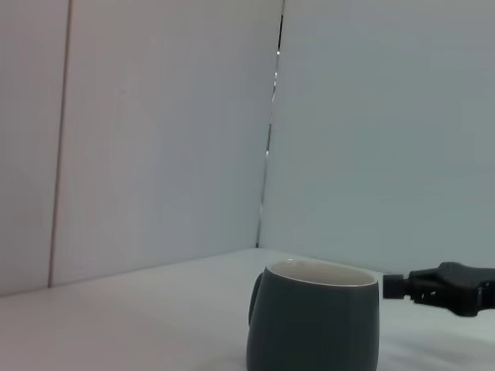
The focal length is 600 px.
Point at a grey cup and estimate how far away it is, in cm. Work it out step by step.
Location: (313, 312)
Edge pixels: (250, 332), (378, 341)
Size in the image = sqrt((378 - 250)**2 + (341 - 332)**2) = 128 px
True size ~ 9.1 cm
Depth = focal length * true size / size in the image = 600 * 9.1 / 128 = 42.7 cm
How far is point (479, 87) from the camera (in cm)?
86.5
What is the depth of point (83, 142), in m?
0.62
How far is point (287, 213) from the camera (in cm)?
100.7
